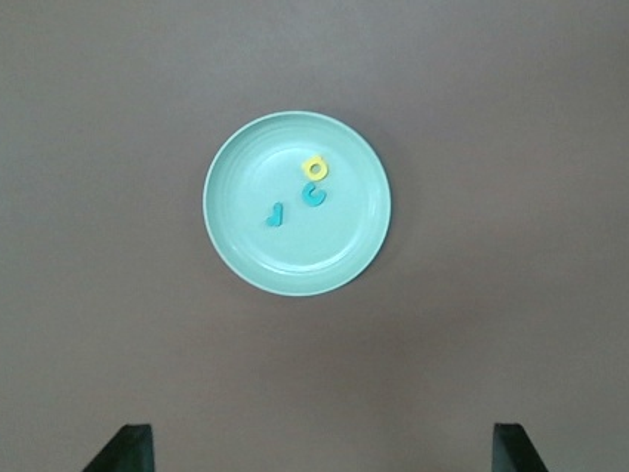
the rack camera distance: not found
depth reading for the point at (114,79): 62.3 centimetres
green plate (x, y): (253,265)
